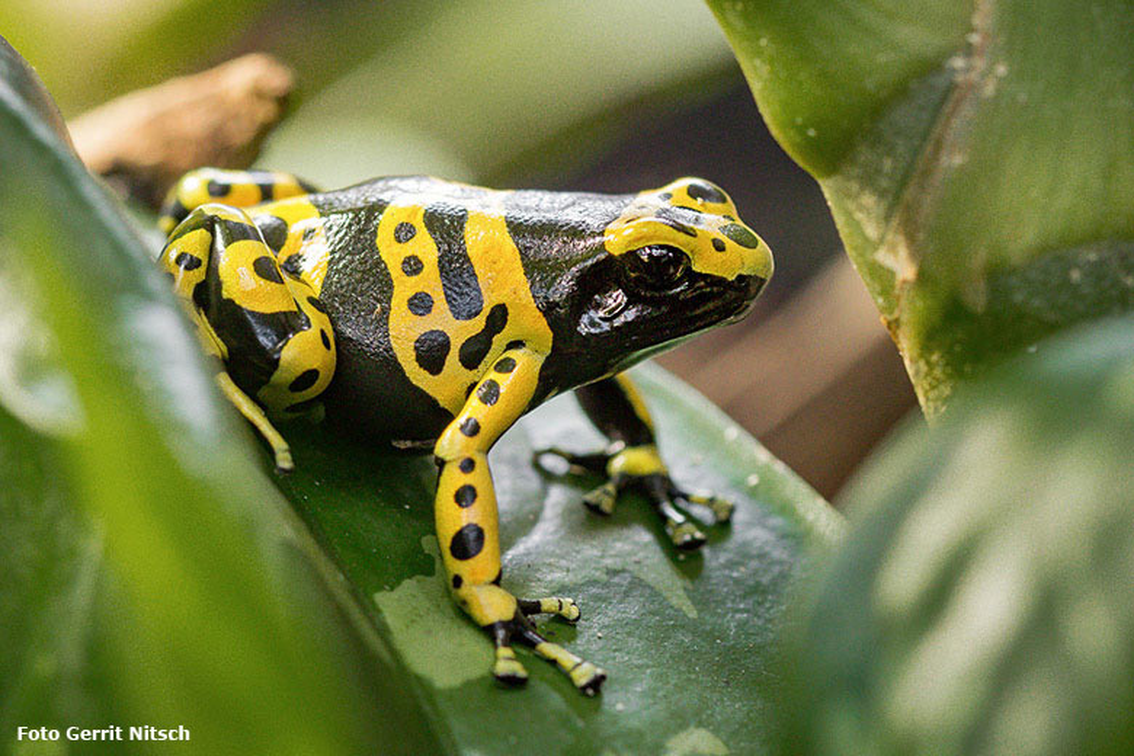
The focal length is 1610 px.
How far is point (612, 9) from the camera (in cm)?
14.6
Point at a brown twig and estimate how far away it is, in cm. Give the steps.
Position in the image: (185, 127)
Edges: (86, 162), (292, 83)
Size in the image = sqrt((292 - 86)^2 + (162 - 83)^2) = 221 px
Actual size: about 1.7 cm
Depth = focal length * actual size / size in the image = 1610 * 1.7 / 221 = 12.4 cm
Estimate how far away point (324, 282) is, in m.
0.086
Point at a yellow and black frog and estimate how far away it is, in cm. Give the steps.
Position in the image: (461, 332)
Edges: (160, 262), (736, 319)
Size in the image = sqrt((736 - 160)^2 + (319 - 262)^2) = 579 px
Actual size: about 3.1 cm
Depth = focal length * actual size / size in the image = 1610 * 3.1 / 579 = 8.6 cm
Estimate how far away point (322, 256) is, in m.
0.087
